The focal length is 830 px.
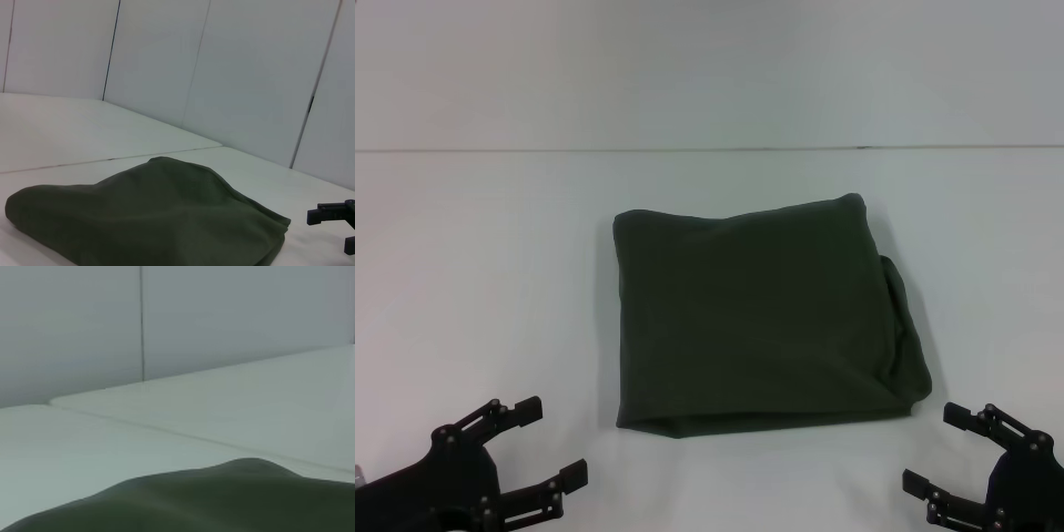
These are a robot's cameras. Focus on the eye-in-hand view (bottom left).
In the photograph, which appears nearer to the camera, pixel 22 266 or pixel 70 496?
pixel 70 496

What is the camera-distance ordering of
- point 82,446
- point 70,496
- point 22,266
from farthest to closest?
1. point 22,266
2. point 82,446
3. point 70,496

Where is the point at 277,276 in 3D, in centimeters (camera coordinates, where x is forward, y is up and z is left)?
(122.0, 17.4, -14.2)

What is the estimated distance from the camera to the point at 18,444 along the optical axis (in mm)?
755

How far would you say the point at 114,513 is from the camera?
1.202 ft

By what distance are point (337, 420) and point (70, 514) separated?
0.502 m

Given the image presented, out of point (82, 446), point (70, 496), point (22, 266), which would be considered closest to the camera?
point (70, 496)

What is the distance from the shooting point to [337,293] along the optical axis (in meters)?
1.294

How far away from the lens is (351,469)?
2.132 feet

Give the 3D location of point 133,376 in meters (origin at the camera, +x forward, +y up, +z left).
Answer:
(1.094, 0.030, 0.058)

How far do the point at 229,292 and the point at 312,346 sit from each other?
18.9cm

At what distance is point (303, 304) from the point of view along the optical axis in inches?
49.58

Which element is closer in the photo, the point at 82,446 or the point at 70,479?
the point at 70,479

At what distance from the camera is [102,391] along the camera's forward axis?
1019 millimetres

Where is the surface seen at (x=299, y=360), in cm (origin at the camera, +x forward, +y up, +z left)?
(121.4, 5.5, -17.4)

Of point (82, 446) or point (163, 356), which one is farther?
point (163, 356)

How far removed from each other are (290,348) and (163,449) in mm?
576

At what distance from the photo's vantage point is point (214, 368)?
1.184 metres

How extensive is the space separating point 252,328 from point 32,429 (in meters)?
0.483

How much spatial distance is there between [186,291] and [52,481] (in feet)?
1.788

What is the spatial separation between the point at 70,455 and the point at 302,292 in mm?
639

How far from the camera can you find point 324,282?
50.15 inches

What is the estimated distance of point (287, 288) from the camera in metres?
1.234
